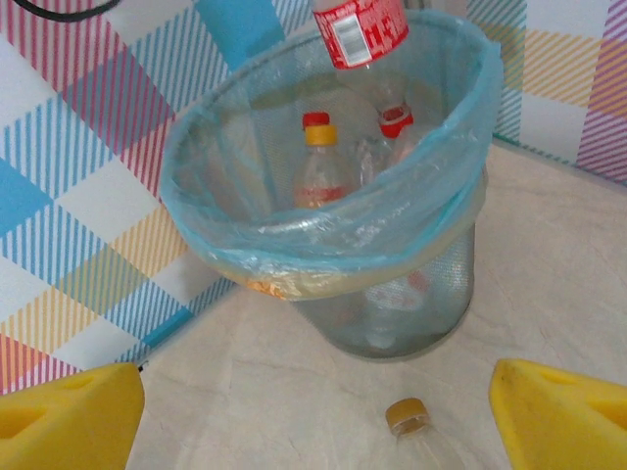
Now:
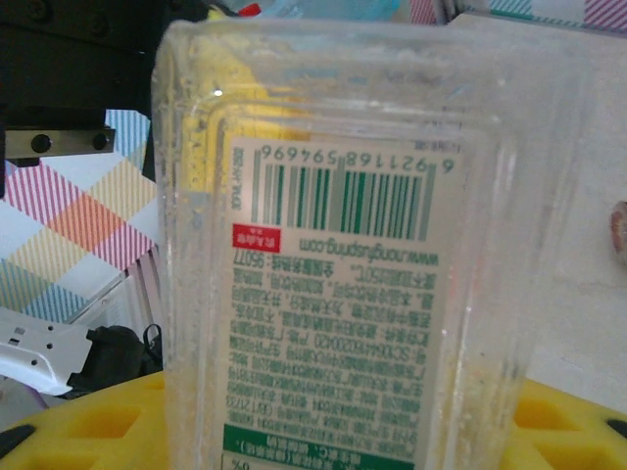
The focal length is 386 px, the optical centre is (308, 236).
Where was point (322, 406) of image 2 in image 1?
out of view
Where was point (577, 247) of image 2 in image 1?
out of view
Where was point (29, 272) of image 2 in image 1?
out of view
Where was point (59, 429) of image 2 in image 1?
on the gripper
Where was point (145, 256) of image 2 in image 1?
hidden
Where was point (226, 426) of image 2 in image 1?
out of view
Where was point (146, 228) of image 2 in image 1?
[76, 358]
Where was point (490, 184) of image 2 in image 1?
out of view
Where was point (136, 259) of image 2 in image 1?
hidden
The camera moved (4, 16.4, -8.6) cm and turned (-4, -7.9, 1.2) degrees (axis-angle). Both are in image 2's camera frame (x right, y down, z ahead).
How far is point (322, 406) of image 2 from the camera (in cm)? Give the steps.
In image 1: out of view, so can't triangulate
Estimated depth ≈ 5.7 cm
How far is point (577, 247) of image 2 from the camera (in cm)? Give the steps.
In image 1: out of view, so can't triangulate
Estimated depth ≈ 37.4 cm
